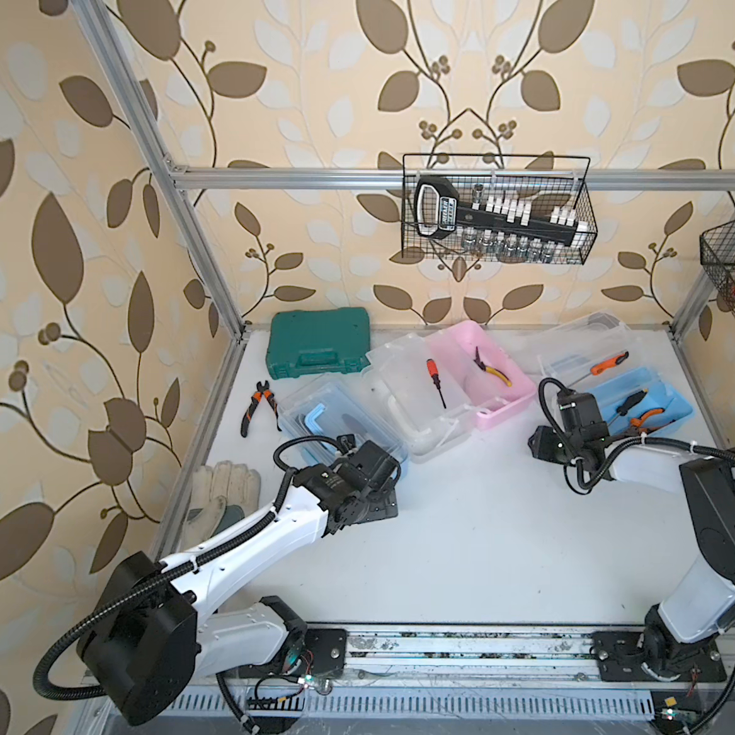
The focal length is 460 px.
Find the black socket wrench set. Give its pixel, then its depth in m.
(492, 230), 0.882 m
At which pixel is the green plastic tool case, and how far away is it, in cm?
(304, 342), 115.8 cm
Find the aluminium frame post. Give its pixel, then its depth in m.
(136, 103), 0.824 m
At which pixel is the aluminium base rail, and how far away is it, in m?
(455, 674), 0.745 m
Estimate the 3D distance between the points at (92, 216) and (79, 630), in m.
0.65
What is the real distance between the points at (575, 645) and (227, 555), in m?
0.60
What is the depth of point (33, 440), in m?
0.65
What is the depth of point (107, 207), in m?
0.79
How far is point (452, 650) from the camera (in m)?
0.76
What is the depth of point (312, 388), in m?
0.97
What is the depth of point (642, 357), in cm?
104.1
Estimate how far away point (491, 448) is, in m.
1.00
